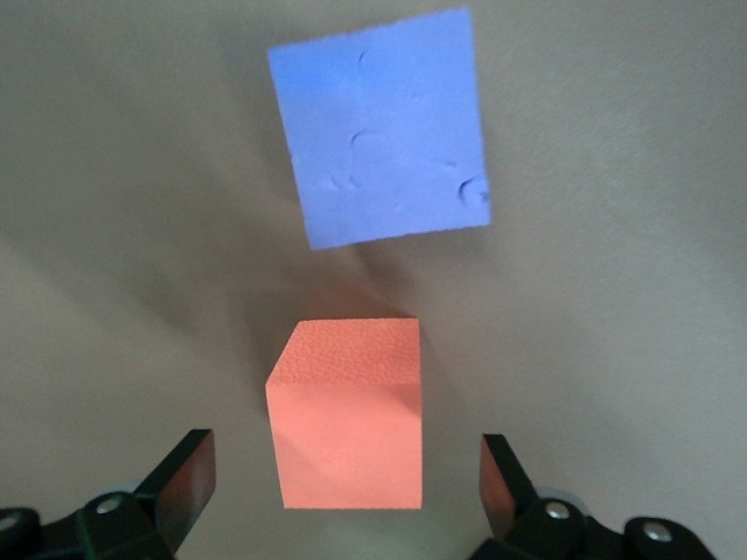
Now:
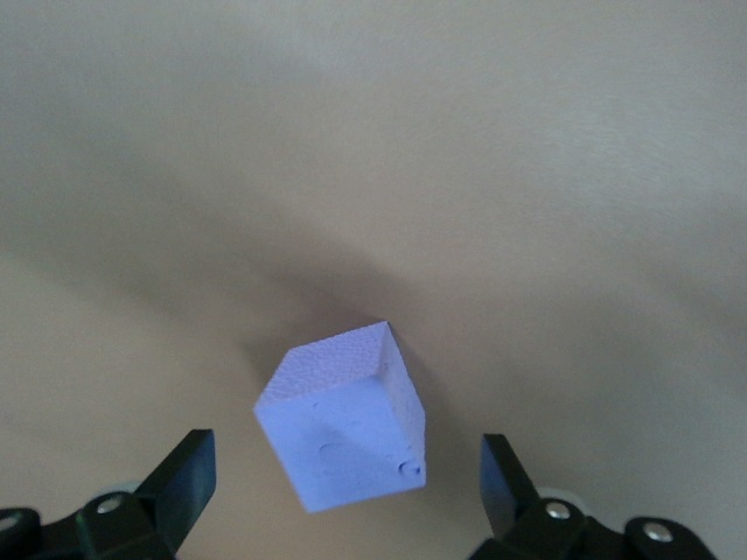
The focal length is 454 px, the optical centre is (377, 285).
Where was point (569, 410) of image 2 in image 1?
[654, 219]
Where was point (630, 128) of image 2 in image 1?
out of view
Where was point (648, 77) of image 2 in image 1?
out of view
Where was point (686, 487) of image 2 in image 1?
out of view
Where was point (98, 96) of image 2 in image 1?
out of view
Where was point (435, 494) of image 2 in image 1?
[458, 318]
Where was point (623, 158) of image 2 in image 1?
out of view
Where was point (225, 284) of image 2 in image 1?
out of view
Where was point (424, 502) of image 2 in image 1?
[441, 328]
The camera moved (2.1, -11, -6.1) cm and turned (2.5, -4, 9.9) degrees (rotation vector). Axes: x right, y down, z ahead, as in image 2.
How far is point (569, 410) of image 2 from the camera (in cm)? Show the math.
Match in image 1: (654, 219)
Lens distortion: small
Without the rotation = (654, 219) rotated by (-2.5, 4, -9.9) degrees = (682, 185)
Disparity in y = 185 − 410 = -225 px
Pixels from centre = 185 − 285 = -100 px
Depth = (focal length × move down − pixels from centre × move ahead) / disparity = (454 × (-11) − (-100) × (-6.1)) / (-225) = (-4994 − 610) / (-225) = -5604 / (-225) = 24.9 cm
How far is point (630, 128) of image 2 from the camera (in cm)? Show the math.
Match in image 1: out of view, so can't triangulate
Depth ≈ 19.7 cm
